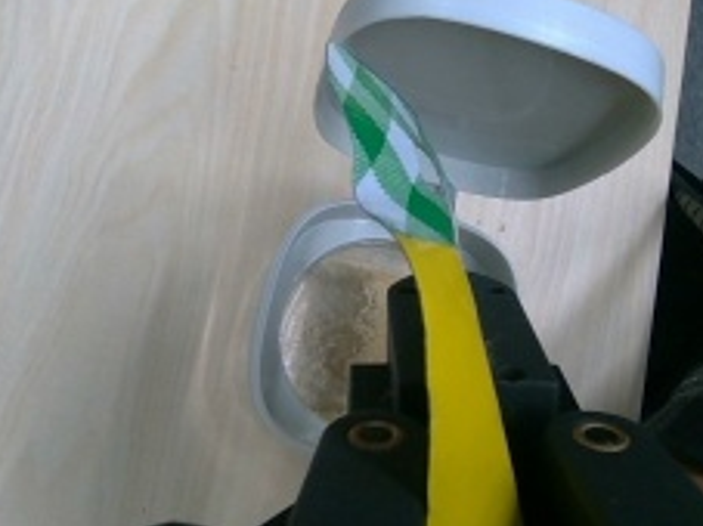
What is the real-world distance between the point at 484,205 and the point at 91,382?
7.27 inches

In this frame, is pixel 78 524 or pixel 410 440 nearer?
pixel 410 440

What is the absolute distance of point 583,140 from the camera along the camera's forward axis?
16.7 cm

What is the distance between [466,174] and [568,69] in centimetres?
5.3

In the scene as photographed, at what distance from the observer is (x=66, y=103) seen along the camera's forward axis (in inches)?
11.23

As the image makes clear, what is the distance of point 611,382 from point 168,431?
0.654 ft

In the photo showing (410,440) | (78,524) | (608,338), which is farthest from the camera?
(608,338)

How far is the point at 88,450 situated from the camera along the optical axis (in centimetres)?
26.6

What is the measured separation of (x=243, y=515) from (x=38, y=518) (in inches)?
3.02

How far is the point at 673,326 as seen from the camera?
0.35 m

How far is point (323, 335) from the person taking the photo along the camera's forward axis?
0.680 ft

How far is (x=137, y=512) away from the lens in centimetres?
26.5

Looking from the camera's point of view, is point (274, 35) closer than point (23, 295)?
No

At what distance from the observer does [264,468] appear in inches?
10.85

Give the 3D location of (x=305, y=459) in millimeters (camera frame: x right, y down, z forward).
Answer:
(-19, 82, 278)

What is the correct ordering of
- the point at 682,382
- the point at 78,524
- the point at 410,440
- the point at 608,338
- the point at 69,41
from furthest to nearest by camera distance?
1. the point at 682,382
2. the point at 608,338
3. the point at 69,41
4. the point at 78,524
5. the point at 410,440

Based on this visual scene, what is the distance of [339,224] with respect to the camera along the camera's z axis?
203mm

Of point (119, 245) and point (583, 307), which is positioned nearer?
point (119, 245)

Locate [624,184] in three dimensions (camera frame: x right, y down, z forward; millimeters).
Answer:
(134, -39, 325)

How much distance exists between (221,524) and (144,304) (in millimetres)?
94

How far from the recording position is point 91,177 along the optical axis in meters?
0.28

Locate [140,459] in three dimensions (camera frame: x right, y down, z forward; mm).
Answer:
(-83, 78, 269)
